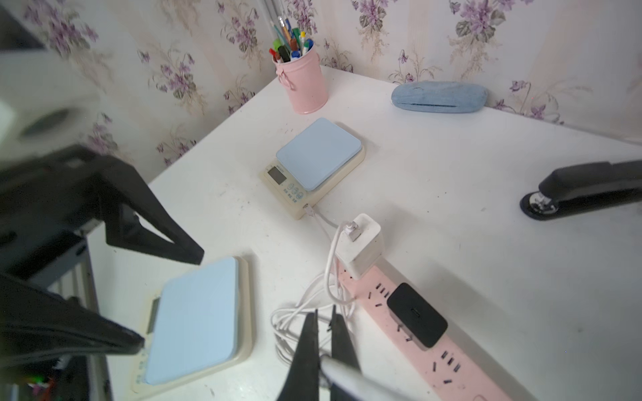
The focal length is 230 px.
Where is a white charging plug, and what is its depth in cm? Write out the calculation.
Pixel: (359, 248)
Endpoints: (343, 265), (378, 224)
Apparent size = sqrt((378 - 343)**2 + (265 - 224)**2) = 54 px
Real size ~ 5.7 cm
Distance = focal length * real size / apparent size = 230 * 5.7 / 54 = 24.3 cm
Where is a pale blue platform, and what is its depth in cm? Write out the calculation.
Pixel: (324, 146)
Endpoints: (292, 173), (344, 129)
Apparent size = sqrt((344 - 292)**2 + (173 - 129)**2) = 68 px
Real size ~ 12.4 cm
Distance = focal length * real size / apparent size = 230 * 12.4 / 68 = 41.9 cm
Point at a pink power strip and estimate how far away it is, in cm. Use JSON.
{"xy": [458, 379], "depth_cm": 20.6}
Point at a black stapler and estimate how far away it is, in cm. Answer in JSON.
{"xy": [580, 188], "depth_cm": 23.7}
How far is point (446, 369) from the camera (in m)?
0.212
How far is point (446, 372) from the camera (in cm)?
21.0
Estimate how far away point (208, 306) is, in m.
0.306
